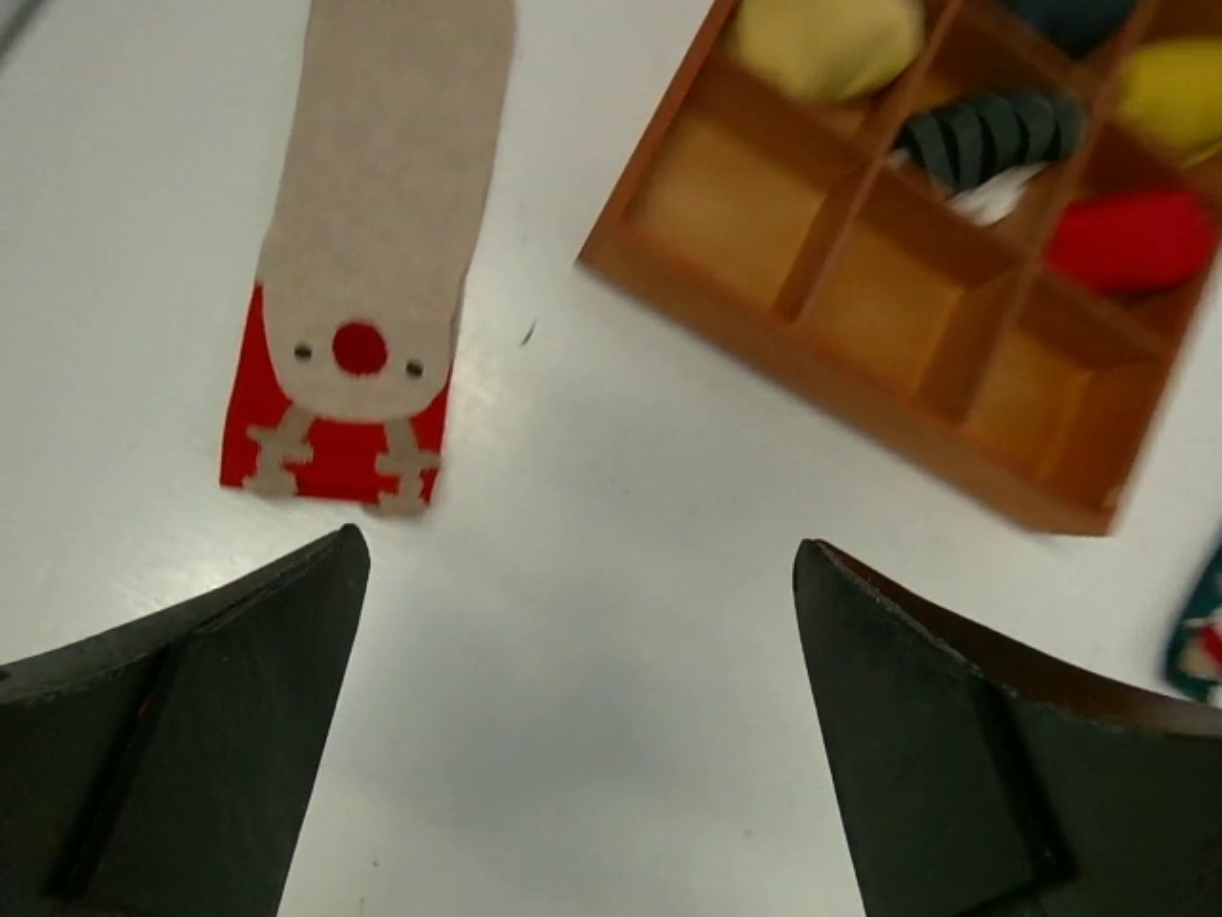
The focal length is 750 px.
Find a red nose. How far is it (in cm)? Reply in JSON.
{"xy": [358, 344], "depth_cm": 29.9}
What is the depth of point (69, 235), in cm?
28.2
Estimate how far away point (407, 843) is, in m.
0.304
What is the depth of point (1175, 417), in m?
0.392
